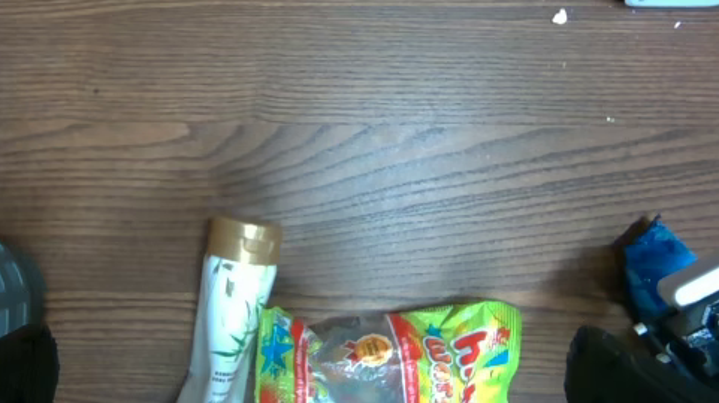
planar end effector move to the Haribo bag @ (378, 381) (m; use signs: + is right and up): [0.05, -0.18]
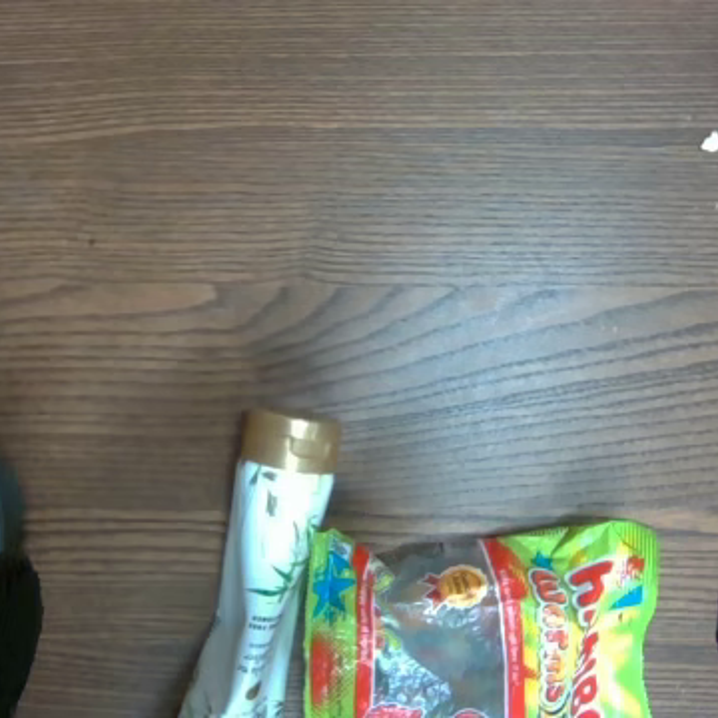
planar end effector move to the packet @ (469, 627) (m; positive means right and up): [0.05, -0.18]
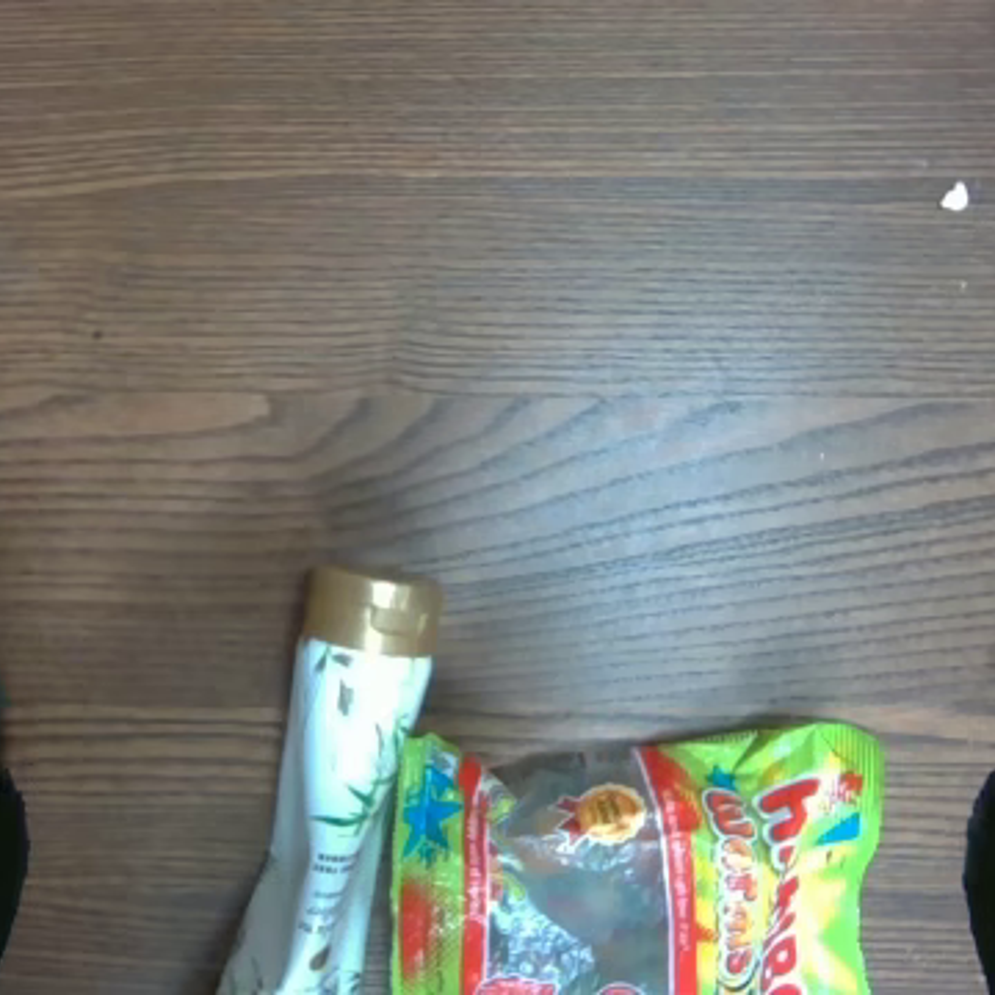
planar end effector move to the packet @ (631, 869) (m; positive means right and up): [0.05, -0.18]
